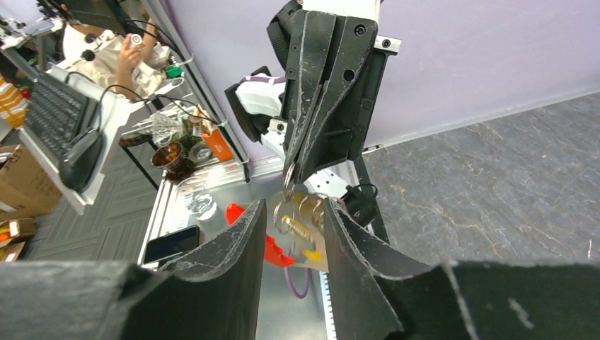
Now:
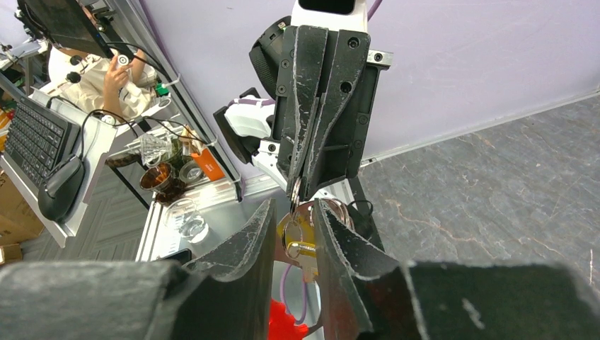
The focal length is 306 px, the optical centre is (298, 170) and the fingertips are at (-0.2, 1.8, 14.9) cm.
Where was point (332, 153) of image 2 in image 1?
[334, 137]
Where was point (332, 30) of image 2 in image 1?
[341, 16]
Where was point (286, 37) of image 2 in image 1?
[296, 22]
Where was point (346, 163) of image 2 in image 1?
[348, 146]
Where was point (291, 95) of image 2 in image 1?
[297, 80]
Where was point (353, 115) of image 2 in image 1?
[357, 100]
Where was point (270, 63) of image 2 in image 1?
[288, 39]
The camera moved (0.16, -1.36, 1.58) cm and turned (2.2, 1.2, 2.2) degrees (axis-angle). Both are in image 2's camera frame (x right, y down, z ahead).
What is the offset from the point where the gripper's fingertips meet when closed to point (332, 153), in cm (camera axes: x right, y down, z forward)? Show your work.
Match in image 1: (334, 137)
Lens distortion: small
With the camera's turn undone = (334, 137) rotated by (-2.2, -1.2, -2.2) degrees = (326, 148)
Parallax in x = 326 - 332 = -6 px, too small to triangulate
Estimated depth ≈ 21.8 cm
Right of the camera = (x - centre x) * depth / focal length = (332 - 298) * 21.8 / 306 = 2.4 cm
Down from the camera = (y - centre y) * depth / focal length = (153 - 170) * 21.8 / 306 = -1.2 cm
Offset = (right, down, depth) - fingertips = (2.4, -1.2, 21.8) - (-0.2, 1.8, 14.9) = (2.6, -3.0, 6.9) cm
Would the fingertips close on that exact spot? no
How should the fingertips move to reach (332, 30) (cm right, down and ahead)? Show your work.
Match in image 1: (341, 16)
Lens distortion: small
With the camera's turn undone = (341, 16) rotated by (-2.2, -1.2, -2.2) degrees = (328, 29)
Parallax in x = 328 - 332 = -4 px, too small to triangulate
Estimated depth ≈ 20.6 cm
Right of the camera = (x - centre x) * depth / focal length = (332 - 298) * 20.6 / 306 = 2.3 cm
Down from the camera = (y - centre y) * depth / focal length = (30 - 170) * 20.6 / 306 = -9.4 cm
Offset = (right, down, depth) - fingertips = (2.3, -9.4, 20.6) - (-0.2, 1.8, 14.9) = (2.5, -11.2, 5.7) cm
Would the fingertips close on that exact spot? no
